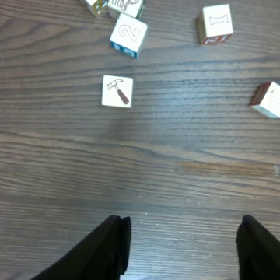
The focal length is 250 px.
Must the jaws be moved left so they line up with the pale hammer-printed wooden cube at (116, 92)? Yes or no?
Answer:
Yes.
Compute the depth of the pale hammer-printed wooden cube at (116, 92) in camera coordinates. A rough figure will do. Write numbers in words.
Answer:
Ten inches.
